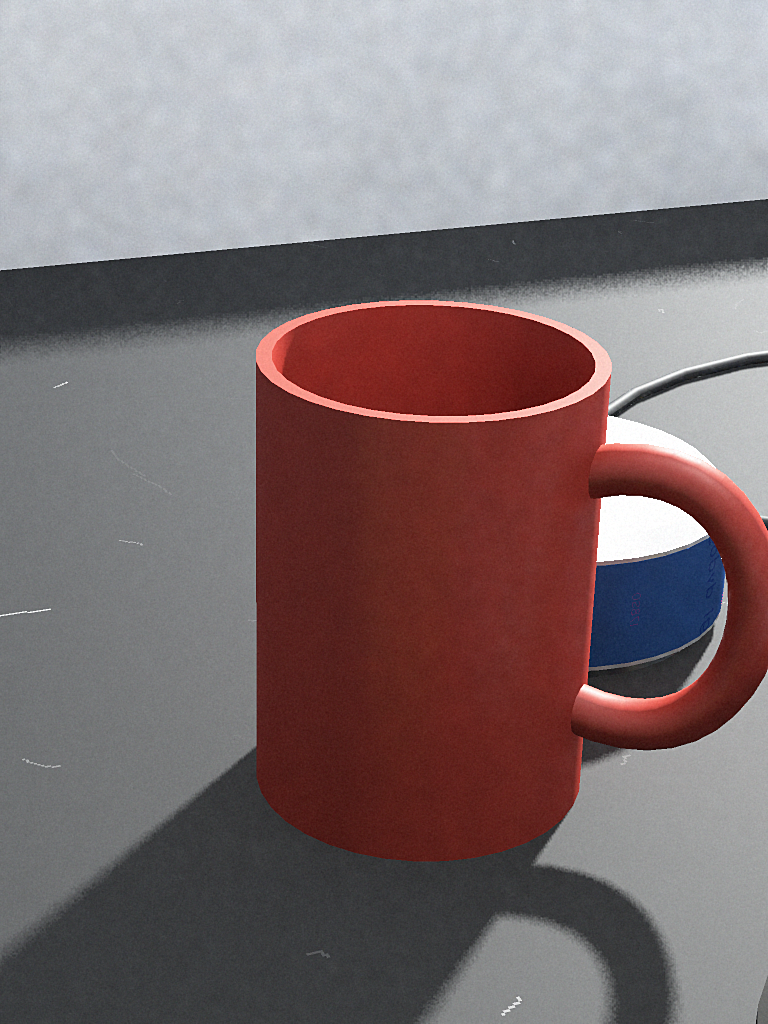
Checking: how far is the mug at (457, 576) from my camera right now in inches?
14.1
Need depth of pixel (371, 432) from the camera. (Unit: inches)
13.7
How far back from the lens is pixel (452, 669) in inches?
14.4
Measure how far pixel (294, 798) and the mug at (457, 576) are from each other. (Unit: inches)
2.5
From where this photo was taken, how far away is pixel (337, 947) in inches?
14.1
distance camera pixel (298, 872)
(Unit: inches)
14.9
